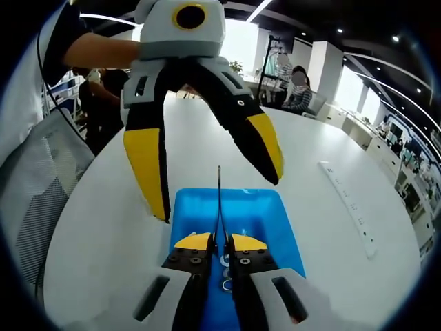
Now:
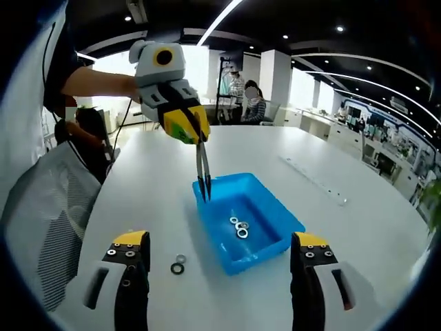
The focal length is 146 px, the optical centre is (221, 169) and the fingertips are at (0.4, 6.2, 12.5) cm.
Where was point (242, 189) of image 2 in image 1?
[259, 211]
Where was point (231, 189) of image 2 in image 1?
[247, 208]
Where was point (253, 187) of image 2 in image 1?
[273, 212]
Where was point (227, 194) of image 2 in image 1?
[241, 214]
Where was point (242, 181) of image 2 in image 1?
[262, 201]
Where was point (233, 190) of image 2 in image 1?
[249, 211]
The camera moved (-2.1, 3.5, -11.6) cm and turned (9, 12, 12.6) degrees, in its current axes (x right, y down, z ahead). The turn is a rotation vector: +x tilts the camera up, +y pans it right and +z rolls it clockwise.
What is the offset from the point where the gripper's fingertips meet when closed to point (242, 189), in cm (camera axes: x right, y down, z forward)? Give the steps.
Match in image 1: (259, 211)
Lens distortion: small
Corrected for the turn = (259, 211) rotated by (-9, -12, -12.6) degrees = (240, 229)
Parallax in y = 229 − 189 = 40 px
Pixels from centre = 229 − 169 = 60 px
Depth = (focal length × move down − pixels from centre × move ahead) ÷ parallax = (146 × 3.5 − 60 × (-11.6)) ÷ 40 = (511 − (-696)) ÷ 40 = 1207 ÷ 40 = 30.2 cm
Right of the camera = (x − centre x) × depth ÷ focal length = (242 − 221) × 30.2 ÷ 146 = 4.3 cm
Down from the camera = (y − centre y) × depth ÷ focal length = (189 − 169) × 30.2 ÷ 146 = 4.1 cm
Offset = (right, down, depth) − fingertips = (4.3, 4.1, 30.2) − (0.4, 6.2, 12.5) = (3.9, -2.1, 17.7) cm
If I closed now, would that point be between the fingertips? no
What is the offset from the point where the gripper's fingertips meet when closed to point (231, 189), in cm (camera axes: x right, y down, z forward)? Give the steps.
Match in image 1: (247, 208)
Lens distortion: small
Corrected for the turn = (247, 208) rotated by (-9, -12, -12.6) degrees = (228, 229)
Parallax in y = 229 − 189 = 40 px
Pixels from centre = 229 − 169 = 60 px
Depth = (focal length × move down − pixels from centre × move ahead) ÷ parallax = (146 × 3.5 − 60 × (-11.6)) ÷ 40 = (511 − (-696)) ÷ 40 = 1207 ÷ 40 = 30.2 cm
Right of the camera = (x − centre x) × depth ÷ focal length = (231 − 221) × 30.2 ÷ 146 = 2.1 cm
Down from the camera = (y − centre y) × depth ÷ focal length = (189 − 169) × 30.2 ÷ 146 = 4.1 cm
Offset = (right, down, depth) − fingertips = (2.1, 4.1, 30.2) − (0.4, 6.2, 12.5) = (1.7, -2.1, 17.7) cm
If I closed now, would that point be between the fingertips? no
